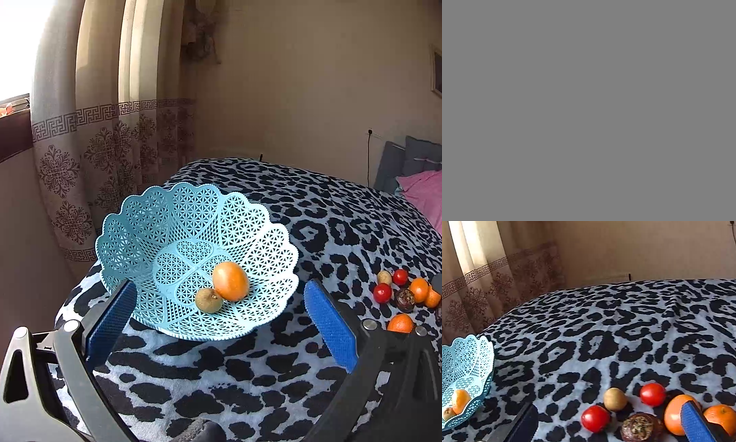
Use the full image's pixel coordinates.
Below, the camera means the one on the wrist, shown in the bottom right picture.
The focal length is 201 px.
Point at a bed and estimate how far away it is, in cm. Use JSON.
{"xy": [676, 330], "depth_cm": 32.1}
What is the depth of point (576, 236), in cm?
150.5
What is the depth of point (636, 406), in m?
0.227
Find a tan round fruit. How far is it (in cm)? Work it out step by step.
Position in the image: (615, 399)
Edge pixels: (605, 391), (623, 408)
Span in pixels = √((623 - 605)² + (408 - 391)²) = 25 px
Real span ≈ 2.8 cm
Distance from the camera = focal length · real span / span in pixels = 201 · 2.8 / 25 = 22.5 cm
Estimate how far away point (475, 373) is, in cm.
32.3
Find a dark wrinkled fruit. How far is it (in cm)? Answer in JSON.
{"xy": [642, 431], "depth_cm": 17.6}
